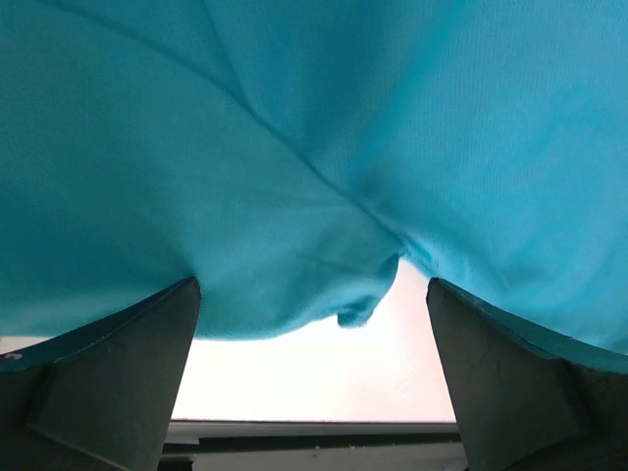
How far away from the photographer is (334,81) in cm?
12.4

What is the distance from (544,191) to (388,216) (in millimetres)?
89

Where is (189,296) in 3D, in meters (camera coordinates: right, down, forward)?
(-0.044, 0.019, 0.139)

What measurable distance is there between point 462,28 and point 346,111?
0.147 feet

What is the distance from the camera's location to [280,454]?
0.991 ft

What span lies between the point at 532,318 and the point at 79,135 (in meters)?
0.29

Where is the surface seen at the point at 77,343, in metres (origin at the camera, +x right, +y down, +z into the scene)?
(-0.051, 0.022, 0.084)

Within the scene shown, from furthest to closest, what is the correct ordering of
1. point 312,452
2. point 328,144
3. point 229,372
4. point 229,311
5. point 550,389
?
point 312,452
point 229,372
point 229,311
point 328,144
point 550,389

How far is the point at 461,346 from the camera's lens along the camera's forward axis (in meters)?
0.11

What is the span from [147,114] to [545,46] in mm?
138

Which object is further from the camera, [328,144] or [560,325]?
[560,325]

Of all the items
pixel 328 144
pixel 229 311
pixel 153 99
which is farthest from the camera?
pixel 229 311

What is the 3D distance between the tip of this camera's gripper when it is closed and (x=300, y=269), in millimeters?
24

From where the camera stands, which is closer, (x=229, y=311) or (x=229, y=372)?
(x=229, y=311)

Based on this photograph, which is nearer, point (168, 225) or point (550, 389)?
point (550, 389)

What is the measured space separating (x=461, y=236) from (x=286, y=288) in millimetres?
90

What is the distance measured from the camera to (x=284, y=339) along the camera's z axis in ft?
0.66

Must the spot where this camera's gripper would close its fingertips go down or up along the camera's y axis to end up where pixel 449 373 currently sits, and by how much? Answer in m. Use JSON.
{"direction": "down", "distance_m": 0.024}

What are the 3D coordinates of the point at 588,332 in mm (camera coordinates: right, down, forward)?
(231, 73, 318)

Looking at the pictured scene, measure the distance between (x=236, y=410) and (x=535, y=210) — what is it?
20.7 cm

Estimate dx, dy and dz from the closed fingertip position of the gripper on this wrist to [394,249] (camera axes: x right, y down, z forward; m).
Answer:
(0.041, -0.015, 0.032)

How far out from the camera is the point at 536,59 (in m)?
0.14

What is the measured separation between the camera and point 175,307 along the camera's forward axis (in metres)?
0.12

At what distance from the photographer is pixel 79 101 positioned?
10.5cm

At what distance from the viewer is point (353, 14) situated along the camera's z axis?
0.11 m

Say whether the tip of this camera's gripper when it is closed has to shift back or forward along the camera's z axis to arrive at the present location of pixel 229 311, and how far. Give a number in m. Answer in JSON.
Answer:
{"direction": "forward", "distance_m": 0.027}

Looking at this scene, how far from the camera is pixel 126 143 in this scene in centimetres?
11.7
